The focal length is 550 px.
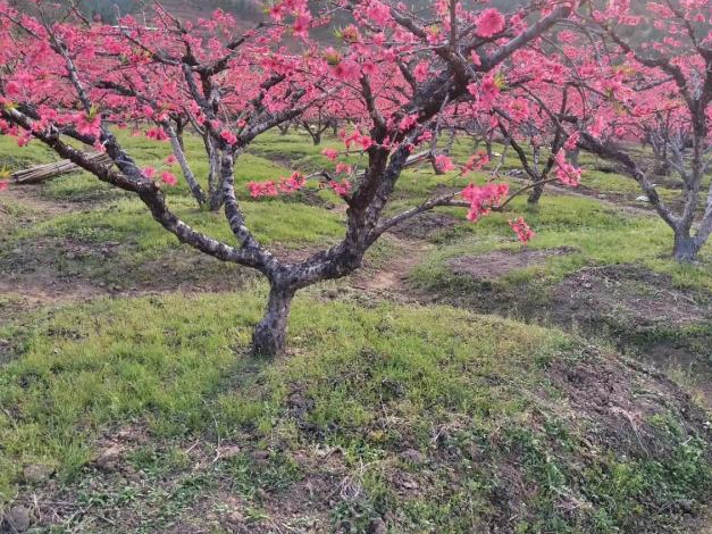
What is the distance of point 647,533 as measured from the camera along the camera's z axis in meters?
5.72

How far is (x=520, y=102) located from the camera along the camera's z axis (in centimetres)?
547

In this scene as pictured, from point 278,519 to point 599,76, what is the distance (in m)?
6.95

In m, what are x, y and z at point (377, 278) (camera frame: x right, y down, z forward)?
(0.46, 0.25, 11.83)

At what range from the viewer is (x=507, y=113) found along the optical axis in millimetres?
6843

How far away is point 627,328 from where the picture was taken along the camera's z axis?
9.39m

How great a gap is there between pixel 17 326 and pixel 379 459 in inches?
232

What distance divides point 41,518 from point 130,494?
0.67m

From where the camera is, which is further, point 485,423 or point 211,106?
point 211,106

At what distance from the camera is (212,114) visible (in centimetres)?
853

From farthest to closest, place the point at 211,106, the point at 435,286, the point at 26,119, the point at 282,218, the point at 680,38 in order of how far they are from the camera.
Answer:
the point at 680,38
the point at 282,218
the point at 435,286
the point at 211,106
the point at 26,119

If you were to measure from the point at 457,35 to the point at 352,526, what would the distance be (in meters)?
4.44

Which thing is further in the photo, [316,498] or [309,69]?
[309,69]

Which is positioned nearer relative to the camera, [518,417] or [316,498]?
[316,498]

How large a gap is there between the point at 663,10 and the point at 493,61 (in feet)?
27.9

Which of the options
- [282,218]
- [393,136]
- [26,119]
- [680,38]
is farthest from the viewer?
[680,38]

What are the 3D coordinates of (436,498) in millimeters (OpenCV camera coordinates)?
(761, 2171, 5311)

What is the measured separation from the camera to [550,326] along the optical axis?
9523 mm

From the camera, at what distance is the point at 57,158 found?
68.6 feet

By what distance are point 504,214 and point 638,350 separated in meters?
8.41

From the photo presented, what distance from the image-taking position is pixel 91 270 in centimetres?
1073

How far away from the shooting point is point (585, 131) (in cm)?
899

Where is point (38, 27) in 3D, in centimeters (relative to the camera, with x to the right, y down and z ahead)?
(-684, -515, 1177)
